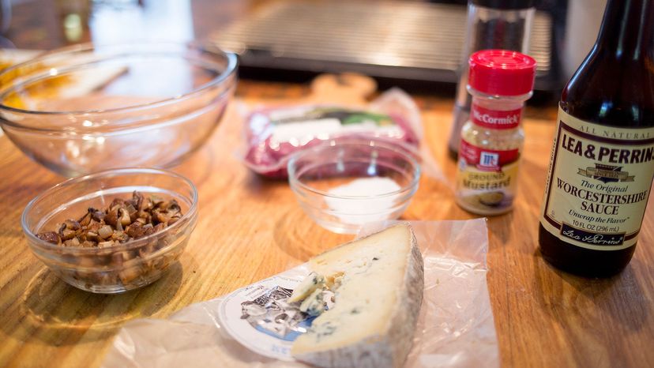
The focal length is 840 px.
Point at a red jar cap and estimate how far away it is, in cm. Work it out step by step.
Pixel: (501, 72)
Opposite edges: (470, 69), (535, 75)
Size in the image = sqrt((535 - 470)**2 + (75 - 69)**2) = 65 px
Real size ~ 4.0 cm
Depth = focal length * real size / size in the image = 840 * 4.0 / 65 = 51.7 cm
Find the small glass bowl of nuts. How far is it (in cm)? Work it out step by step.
Pixel: (111, 227)
Opposite edges: (28, 242), (197, 212)
Size in the image = sqrt((197 - 28)**2 + (242 - 212)**2) = 172 px
Real size ~ 10.3 cm
Depth = focal length * real size / size in the image = 840 * 10.3 / 172 = 50.3 cm
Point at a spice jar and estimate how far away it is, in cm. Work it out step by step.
Pixel: (493, 130)
Opposite edges: (482, 214), (505, 50)
Size in the image = sqrt((505 - 482)**2 + (214 - 50)**2) = 166 px
Real size ~ 10.8 cm
Depth = focal length * real size / size in the image = 840 * 10.8 / 166 = 54.7 cm
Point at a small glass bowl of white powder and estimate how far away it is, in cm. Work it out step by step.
Pixel: (354, 182)
Opposite edges: (291, 185), (419, 178)
Size in the image = sqrt((419 - 291)**2 + (185 - 178)**2) = 128 px
Real size ~ 9.3 cm
Depth = focal length * real size / size in the image = 840 * 9.3 / 128 = 61.0 cm
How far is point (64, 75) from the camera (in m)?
0.703
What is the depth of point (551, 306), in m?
0.488
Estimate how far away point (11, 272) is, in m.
0.515
